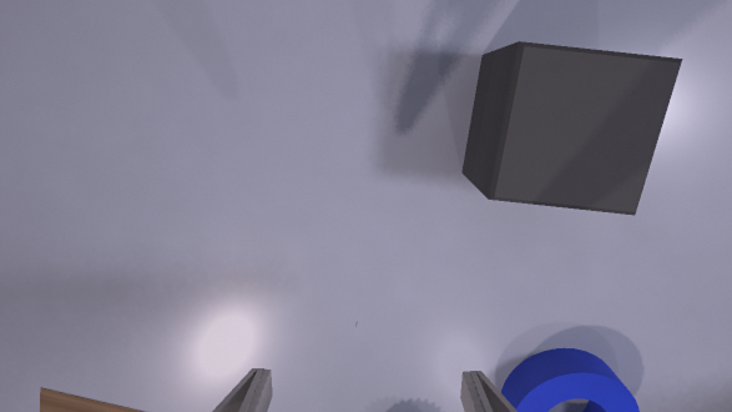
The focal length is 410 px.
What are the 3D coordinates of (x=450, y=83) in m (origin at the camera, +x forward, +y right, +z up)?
(0.173, 0.036, 0.052)

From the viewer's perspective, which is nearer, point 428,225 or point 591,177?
point 591,177

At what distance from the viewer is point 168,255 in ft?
0.653

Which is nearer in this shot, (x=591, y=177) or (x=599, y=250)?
(x=591, y=177)

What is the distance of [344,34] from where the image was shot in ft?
0.556

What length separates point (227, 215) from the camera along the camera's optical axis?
0.192 m

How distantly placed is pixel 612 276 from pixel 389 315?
109 mm

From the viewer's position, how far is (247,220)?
0.193 m

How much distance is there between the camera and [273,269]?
0.653 feet

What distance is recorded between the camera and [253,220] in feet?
0.632

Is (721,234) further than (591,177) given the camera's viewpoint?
Yes

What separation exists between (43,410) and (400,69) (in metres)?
0.266

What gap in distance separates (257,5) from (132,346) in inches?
7.11

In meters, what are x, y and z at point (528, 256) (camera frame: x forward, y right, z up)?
(0.193, 0.077, -0.024)

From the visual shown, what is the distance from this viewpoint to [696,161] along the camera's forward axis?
0.584 ft

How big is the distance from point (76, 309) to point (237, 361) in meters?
0.086

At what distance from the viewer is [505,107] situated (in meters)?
0.129

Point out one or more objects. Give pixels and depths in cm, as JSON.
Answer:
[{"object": "block", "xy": [566, 125], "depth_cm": 12.8}]
